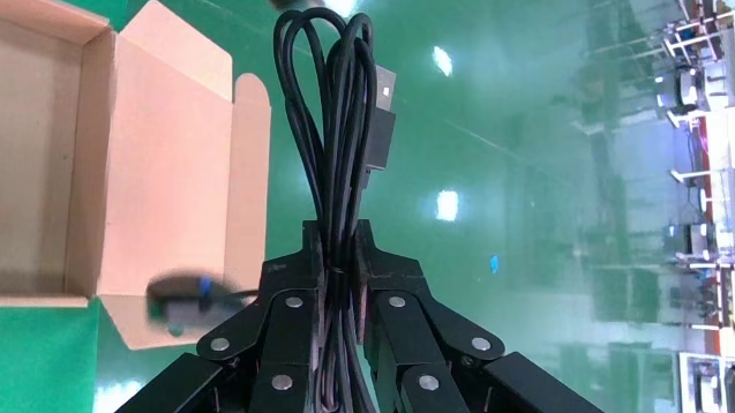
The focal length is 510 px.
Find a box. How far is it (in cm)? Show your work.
Pixel: (40, 143)
Endpoints: (10, 305), (54, 0)
Size in the image = √((54 - 10)² + (305 - 0)²) = 308 px
Actual size ≈ 22.7 cm
Depth = focal length × actual size / size in the image = 510 × 22.7 / 308 = 37.6 cm
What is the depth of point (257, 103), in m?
0.545
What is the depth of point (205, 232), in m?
0.491
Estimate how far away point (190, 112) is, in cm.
49.0
